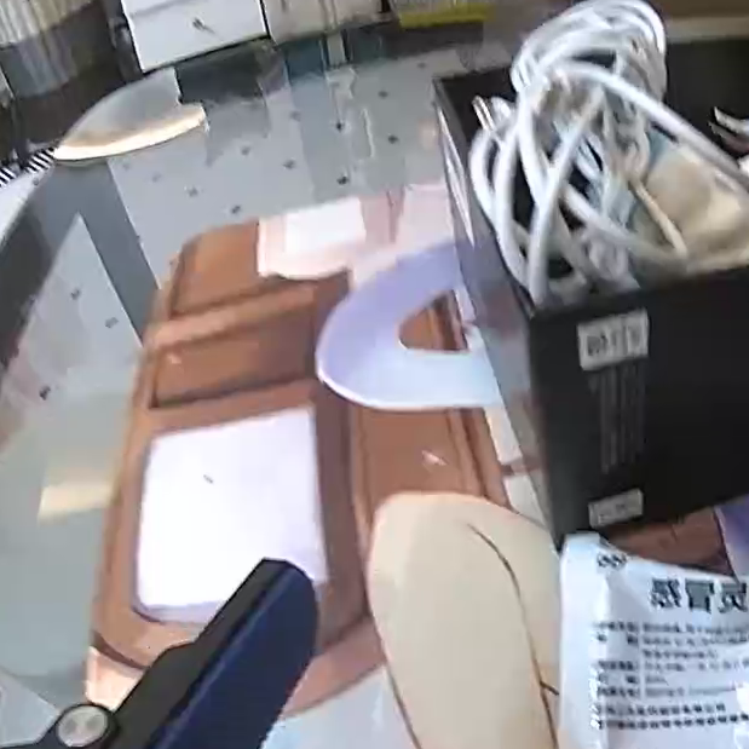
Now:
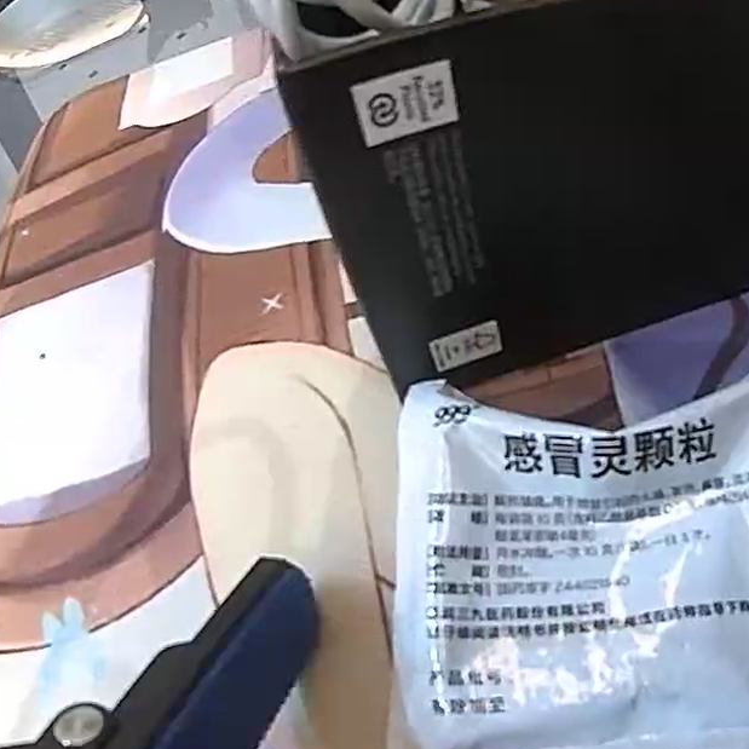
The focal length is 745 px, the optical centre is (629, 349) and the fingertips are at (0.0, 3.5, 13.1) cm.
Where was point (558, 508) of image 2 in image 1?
[690, 634]
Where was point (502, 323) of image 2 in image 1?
[645, 492]
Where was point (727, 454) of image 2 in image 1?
out of view
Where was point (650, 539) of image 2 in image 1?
out of view
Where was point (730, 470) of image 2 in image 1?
out of view
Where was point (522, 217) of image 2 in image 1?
[674, 418]
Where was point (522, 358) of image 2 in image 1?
[654, 518]
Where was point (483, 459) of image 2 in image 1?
[636, 596]
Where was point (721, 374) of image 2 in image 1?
out of view
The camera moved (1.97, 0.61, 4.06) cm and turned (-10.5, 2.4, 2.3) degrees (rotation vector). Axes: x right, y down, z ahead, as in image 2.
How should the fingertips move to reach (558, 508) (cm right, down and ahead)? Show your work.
In image 1: (690, 634)
Lens distortion: significant, but it mostly cancels in the depth
Without the rotation = (690, 634) rotated by (10.5, -2.4, -2.3) degrees = (664, 484)
Disparity in x = 664 - 558 = 106 px
Pixels from centre = 664 - 629 = 35 px
Depth = (focal length · move right - pixels from centre · move ahead) / disparity = (745 · 1.97 - 35 · 4.06) / 106 = (1467.65 - 142.1) / 106 = 1325.55 / 106 = 12.5 cm
Right of the camera = (x - centre x) · depth / focal length = (558 - 629) · 12.5 / 745 = -1.2 cm
Down from the camera = (y - centre y) · depth / focal length = (508 - 349) · 12.5 / 745 = 2.7 cm
Offset = (right, down, depth) - fingertips = (-1.2, 2.7, 12.5) - (0.0, 3.5, 13.1) = (-1.2, -0.8, -0.6) cm
Would closing now pinch that exact spot? yes
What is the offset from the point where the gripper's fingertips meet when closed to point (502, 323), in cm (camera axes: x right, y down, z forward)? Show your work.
In image 1: (645, 492)
Lens distortion: small
Without the rotation = (645, 492) rotated by (10.5, -2.4, -2.3) degrees = (617, 354)
Disparity in x = 617 - 502 = 115 px
Pixels from centre = 617 - 629 = -12 px
Depth = (focal length · move right - pixels from centre · move ahead) / disparity = (745 · 1.97 - (-12) · 4.06) / 115 = (1467.65 - (-48.72)) / 115 = 1516.37 / 115 = 13.2 cm
Right of the camera = (x - centre x) · depth / focal length = (502 - 629) · 13.2 / 745 = -2.3 cm
Down from the camera = (y - centre y) · depth / focal length = (323 - 349) · 13.2 / 745 = -0.5 cm
Offset = (right, down, depth) - fingertips = (-2.3, -0.5, 13.2) - (0.0, 3.5, 13.1) = (-2.3, -4.0, 0.1) cm
Would closing now pinch that exact spot? no
